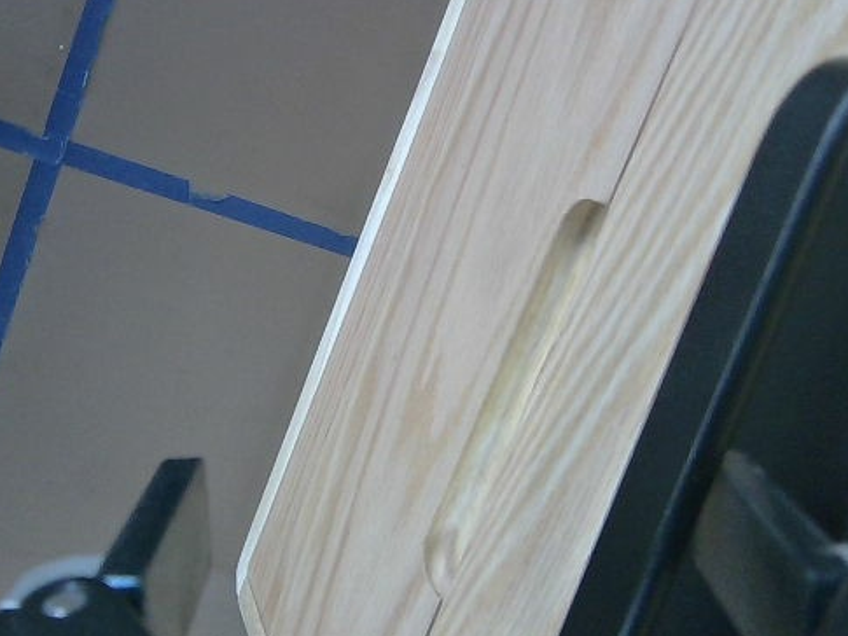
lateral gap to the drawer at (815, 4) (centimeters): right 7.9
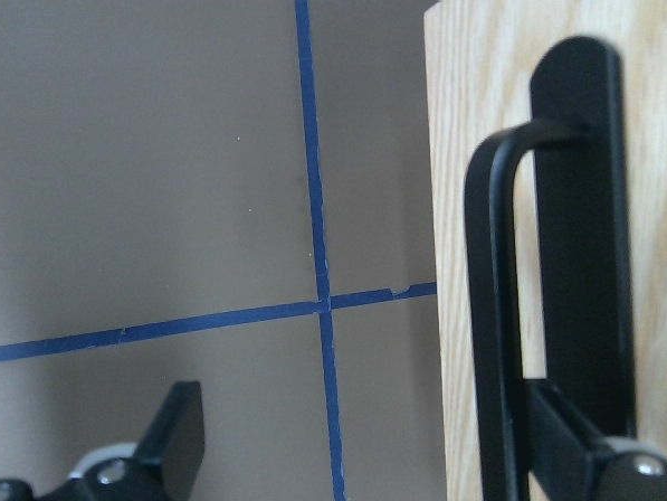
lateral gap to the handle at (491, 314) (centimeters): right 3.4
